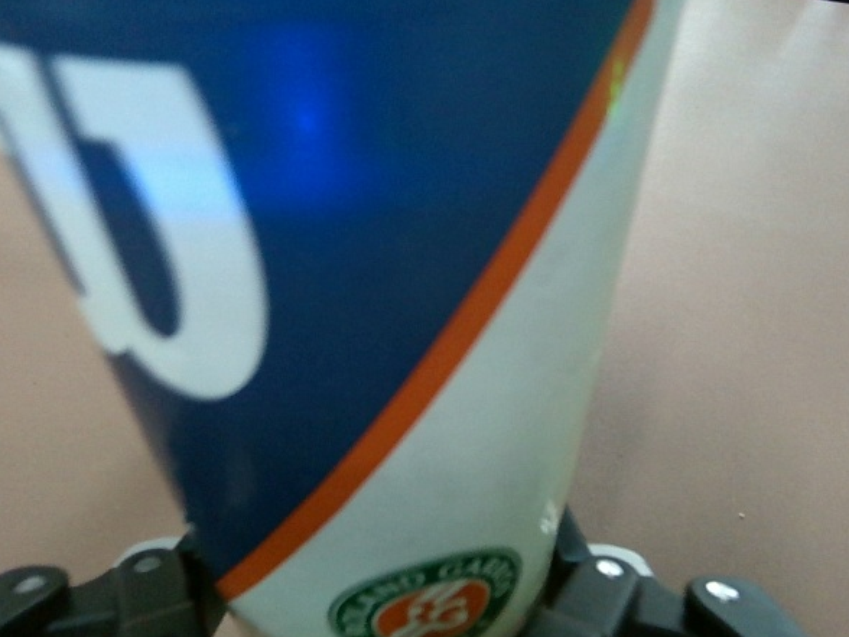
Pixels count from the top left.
**Range to the can at <331, 189>? No need to be exact.**
~0.06 m

